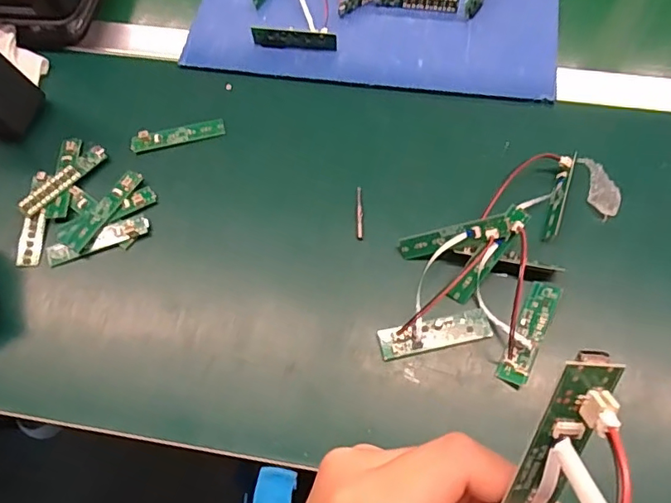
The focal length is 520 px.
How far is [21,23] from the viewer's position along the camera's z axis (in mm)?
520

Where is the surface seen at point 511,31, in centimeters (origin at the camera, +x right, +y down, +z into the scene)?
(17.4, -21.8, 50.9)

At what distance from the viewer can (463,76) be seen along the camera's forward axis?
0.491m

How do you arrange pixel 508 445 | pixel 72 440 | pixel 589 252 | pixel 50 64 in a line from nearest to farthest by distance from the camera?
pixel 508 445, pixel 589 252, pixel 50 64, pixel 72 440

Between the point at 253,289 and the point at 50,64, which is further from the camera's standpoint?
the point at 50,64

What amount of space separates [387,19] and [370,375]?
0.356 meters

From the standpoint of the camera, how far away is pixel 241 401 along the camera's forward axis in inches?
14.75

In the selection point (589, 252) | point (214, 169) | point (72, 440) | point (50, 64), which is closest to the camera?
point (589, 252)

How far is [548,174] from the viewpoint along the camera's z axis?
437 mm

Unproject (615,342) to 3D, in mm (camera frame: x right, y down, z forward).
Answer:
(207, 67, 382)

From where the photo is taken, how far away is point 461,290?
39.9 cm

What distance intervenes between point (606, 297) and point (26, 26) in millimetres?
595

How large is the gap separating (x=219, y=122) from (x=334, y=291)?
197 millimetres

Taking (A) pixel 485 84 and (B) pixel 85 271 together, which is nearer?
(B) pixel 85 271

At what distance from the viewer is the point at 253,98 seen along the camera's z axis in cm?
49.3

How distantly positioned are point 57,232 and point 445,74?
37.6 centimetres

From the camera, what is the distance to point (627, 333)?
0.387 m

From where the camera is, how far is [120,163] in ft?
1.527

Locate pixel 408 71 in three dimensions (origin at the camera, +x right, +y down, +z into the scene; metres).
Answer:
(0.071, -0.174, 0.496)

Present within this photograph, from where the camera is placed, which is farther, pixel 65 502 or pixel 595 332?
pixel 65 502

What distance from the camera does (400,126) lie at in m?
0.466

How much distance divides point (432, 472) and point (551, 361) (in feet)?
0.817

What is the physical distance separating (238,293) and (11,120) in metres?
0.275
